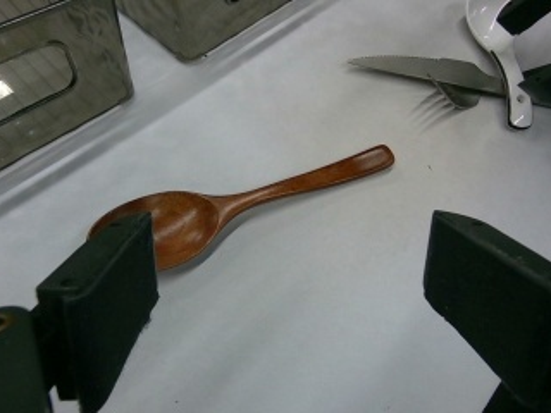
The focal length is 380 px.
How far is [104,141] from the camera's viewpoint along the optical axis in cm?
21.9

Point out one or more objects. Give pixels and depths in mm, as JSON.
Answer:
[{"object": "wooden spoon", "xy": [241, 202], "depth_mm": 205}]

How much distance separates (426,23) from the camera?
12.36 inches

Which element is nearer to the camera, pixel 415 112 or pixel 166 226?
pixel 166 226

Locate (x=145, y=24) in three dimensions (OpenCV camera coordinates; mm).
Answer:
(-91, -127, 256)

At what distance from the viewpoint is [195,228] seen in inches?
7.58

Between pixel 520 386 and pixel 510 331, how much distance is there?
1.0 cm

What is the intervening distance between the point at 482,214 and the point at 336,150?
0.324ft

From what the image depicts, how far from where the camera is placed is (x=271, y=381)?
17.6 centimetres

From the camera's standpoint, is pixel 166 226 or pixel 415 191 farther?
pixel 415 191

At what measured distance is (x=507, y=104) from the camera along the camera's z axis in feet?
0.930

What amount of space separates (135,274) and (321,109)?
20.0 cm

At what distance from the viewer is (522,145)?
267mm

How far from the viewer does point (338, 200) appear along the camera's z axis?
22.6 cm

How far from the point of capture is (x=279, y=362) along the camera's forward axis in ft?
0.592

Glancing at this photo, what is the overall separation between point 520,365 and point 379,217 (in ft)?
0.507

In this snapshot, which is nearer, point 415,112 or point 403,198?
point 403,198

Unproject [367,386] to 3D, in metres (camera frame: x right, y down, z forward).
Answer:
(0.044, 0.087, 0.182)
